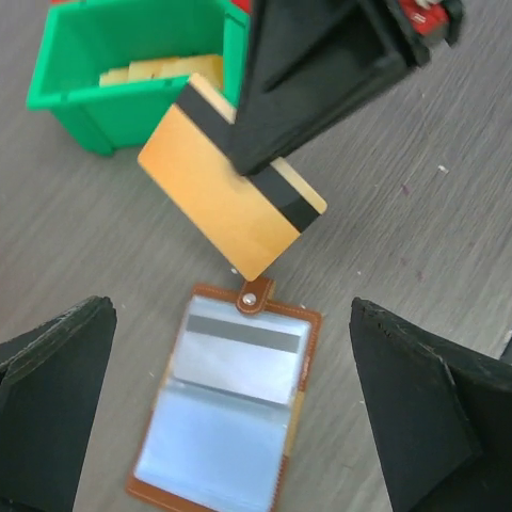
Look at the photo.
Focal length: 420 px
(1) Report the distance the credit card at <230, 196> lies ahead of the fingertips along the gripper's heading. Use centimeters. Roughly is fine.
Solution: 6cm.
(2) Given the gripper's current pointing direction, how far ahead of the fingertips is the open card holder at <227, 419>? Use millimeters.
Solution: 17mm.
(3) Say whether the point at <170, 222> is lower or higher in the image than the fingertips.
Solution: Higher.
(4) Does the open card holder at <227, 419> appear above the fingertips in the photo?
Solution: No.
